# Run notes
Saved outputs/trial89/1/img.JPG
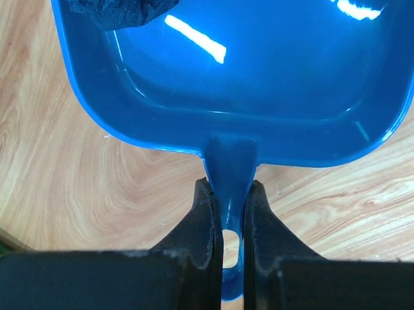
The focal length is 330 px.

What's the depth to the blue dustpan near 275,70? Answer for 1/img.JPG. That's 12 cm.
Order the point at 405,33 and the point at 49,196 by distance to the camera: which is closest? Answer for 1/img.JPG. Pretty sure it's the point at 405,33.
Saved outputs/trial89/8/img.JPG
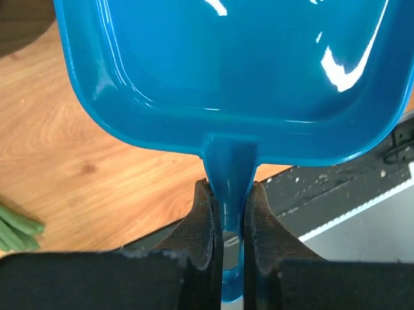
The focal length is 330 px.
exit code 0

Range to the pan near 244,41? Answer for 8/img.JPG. About 12 cm from the camera.
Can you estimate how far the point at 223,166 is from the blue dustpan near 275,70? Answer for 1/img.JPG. About 4 cm apart.
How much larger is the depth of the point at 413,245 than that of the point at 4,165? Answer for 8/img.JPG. By about 19 cm.
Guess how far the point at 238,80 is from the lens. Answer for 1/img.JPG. 13 cm or so.
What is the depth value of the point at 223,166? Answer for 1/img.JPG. Roughly 12 cm from the viewpoint.
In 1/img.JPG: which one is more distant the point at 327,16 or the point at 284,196 The point at 284,196 lies farther out.
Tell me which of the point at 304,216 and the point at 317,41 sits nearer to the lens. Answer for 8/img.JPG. Looks like the point at 317,41.
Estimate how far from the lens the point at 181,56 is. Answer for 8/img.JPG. It's 13 cm away.
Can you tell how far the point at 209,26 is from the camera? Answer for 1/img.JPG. 12 cm.
